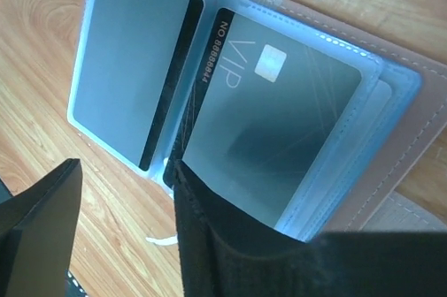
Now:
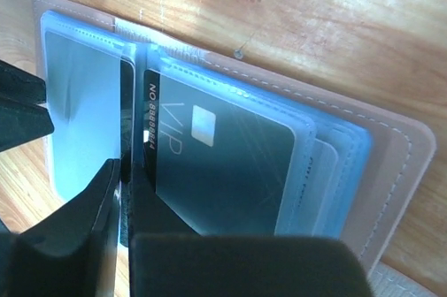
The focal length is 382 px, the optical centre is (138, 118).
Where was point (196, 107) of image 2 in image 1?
[267, 46]
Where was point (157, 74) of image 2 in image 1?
[231, 13]
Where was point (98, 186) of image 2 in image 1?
on the gripper
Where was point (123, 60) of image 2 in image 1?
out of view
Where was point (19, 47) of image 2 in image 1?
out of view
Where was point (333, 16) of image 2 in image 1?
out of view
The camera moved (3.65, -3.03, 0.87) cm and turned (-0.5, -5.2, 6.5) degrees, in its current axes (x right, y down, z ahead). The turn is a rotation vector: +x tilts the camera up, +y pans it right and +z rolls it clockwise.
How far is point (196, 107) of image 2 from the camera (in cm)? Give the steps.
Same point in image 1: (267, 46)
Lens distortion: small
With the camera's turn undone = (267, 46) rotated by (0.5, 5.2, -6.5) degrees = (297, 23)
Disparity in x = 297 - 196 = 101 px
Pixels from centre = 297 - 138 = 159 px
Depth = (focal length * move right - pixels from centre * move ahead) / disparity = (382 * 3.65 - 159 * 0.87) / 101 = (1394.3 - 138.33) / 101 = 1255.97 / 101 = 12.4 cm
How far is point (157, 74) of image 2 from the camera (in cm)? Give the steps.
Same point in image 1: (231, 13)
Lens distortion: small
With the camera's turn undone = (231, 13) rotated by (0.5, 5.2, -6.5) degrees = (256, -5)
Disparity in x = 256 - 157 = 99 px
Pixels from centre = 256 - 138 = 118 px
Depth = (focal length * move right - pixels from centre * move ahead) / disparity = (382 * 3.65 - 118 * 0.87) / 99 = (1394.3 - 102.66) / 99 = 1291.64 / 99 = 13.0 cm
